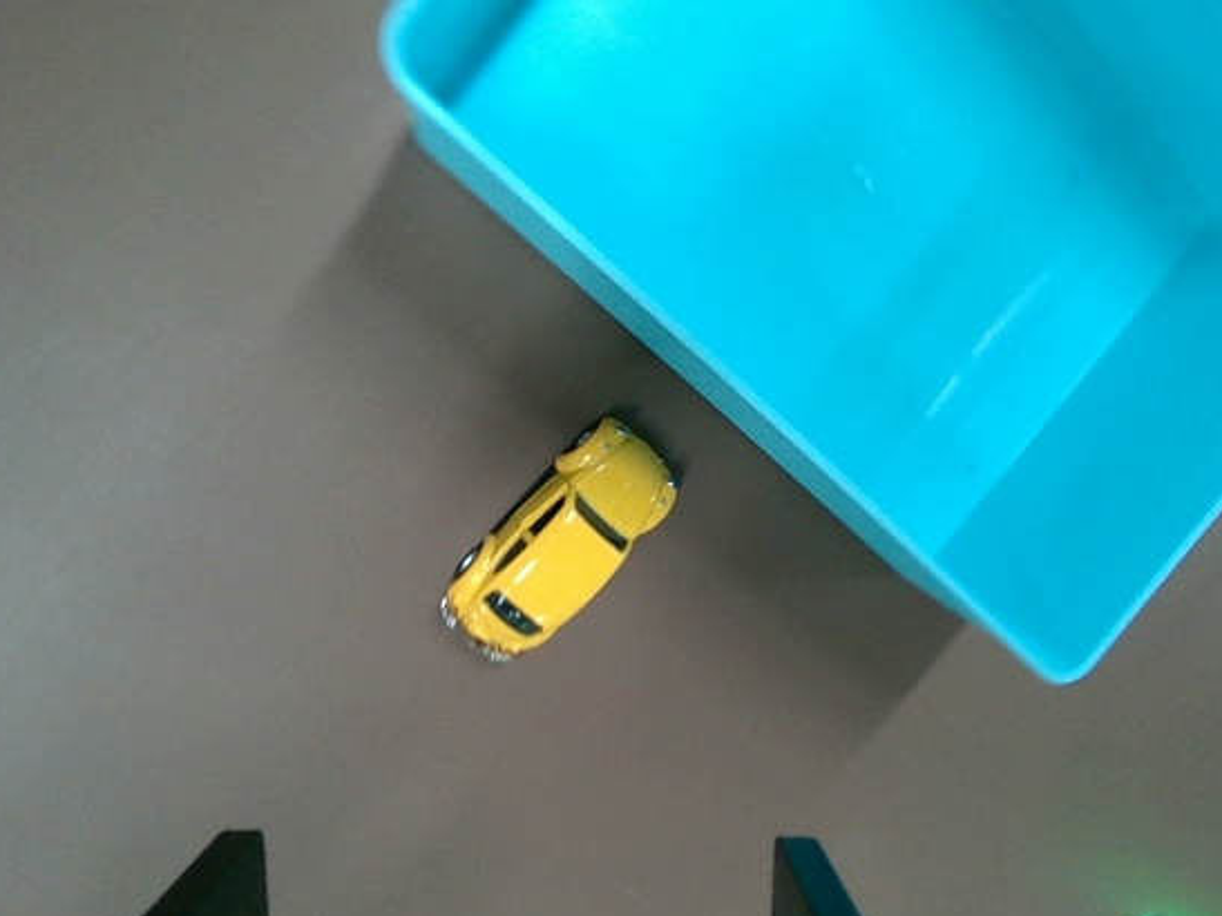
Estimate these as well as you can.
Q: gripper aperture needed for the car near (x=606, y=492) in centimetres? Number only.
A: 5.0
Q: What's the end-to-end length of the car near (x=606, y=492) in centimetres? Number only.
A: 11.0
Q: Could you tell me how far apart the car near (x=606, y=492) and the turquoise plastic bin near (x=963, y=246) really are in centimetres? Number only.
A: 20.0
